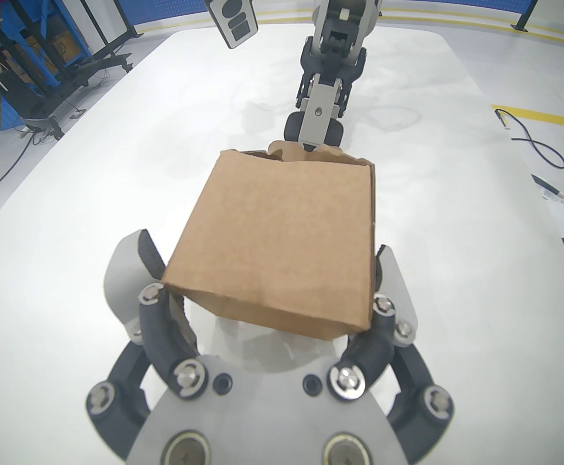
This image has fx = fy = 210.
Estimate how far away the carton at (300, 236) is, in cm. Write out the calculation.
Real span ≈ 8.0 cm
Edges: (191, 212), (374, 253)
Span in pixels = √((374 - 191)² + (253 - 212)²) = 188 px
Distance = focal length × real span / span in pixels = 210 × 8.0 / 188 = 8.9 cm
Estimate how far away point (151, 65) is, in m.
0.39
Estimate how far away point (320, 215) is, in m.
0.09
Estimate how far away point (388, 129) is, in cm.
24.0
